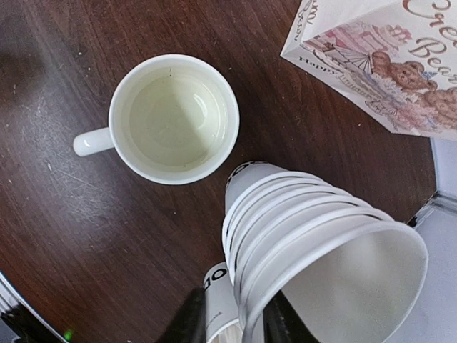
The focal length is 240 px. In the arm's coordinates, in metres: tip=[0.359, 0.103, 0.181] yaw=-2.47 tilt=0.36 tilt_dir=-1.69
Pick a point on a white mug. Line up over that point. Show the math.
White mug: pixel (173, 118)
Going straight down, the gripper lands at: (236, 299)
Gap right in the picture ≈ -0.017 m
Gap up in the picture ≈ 0.083 m
Picture right, in the arm's axes = (cos(yaw), sin(yaw)) = (cos(-2.47), sin(-2.47)) = (-0.783, -0.622)
Picture up, in the arm's axes = (-sin(yaw), cos(yaw)) = (0.622, -0.783)
Move = gap right × picture right + gap up × picture up = -0.017 × (-0.783, -0.622) + 0.083 × (0.622, -0.783) = (0.065, -0.054) m
New position = tip + move = (0.359, 0.103) + (0.065, -0.054) = (0.424, 0.049) m
Distance to move = √(0.065² + (-0.054)²) = 0.085 m
Lined up already (within 0.02 m)? 0.085 ≥ 0.02, so no
